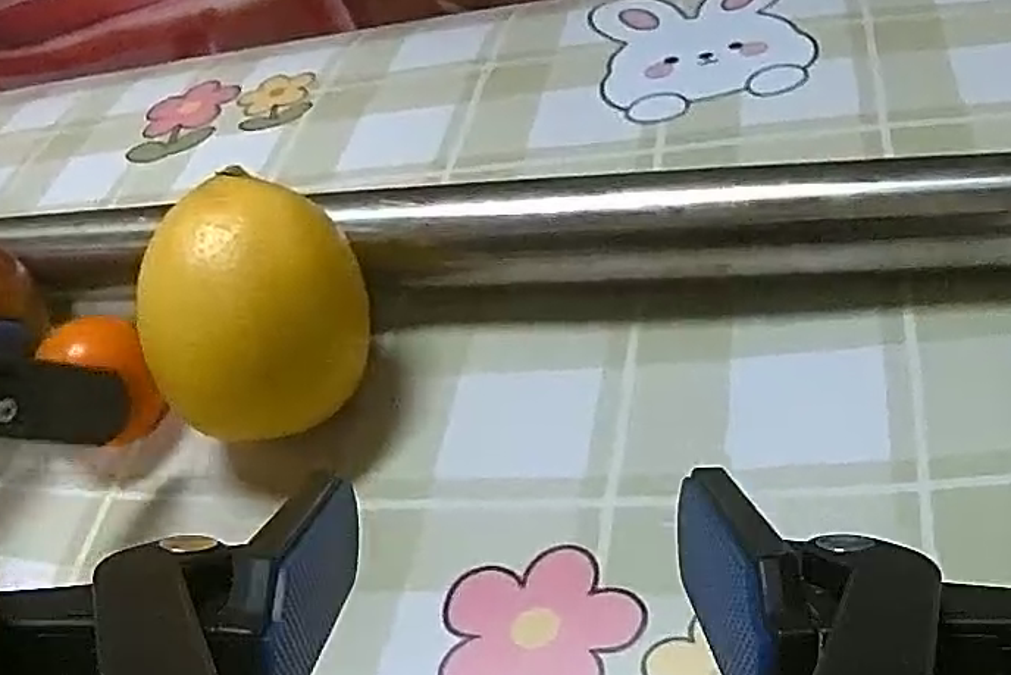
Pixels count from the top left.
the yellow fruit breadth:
0.06 m.
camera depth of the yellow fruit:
0.25 m.
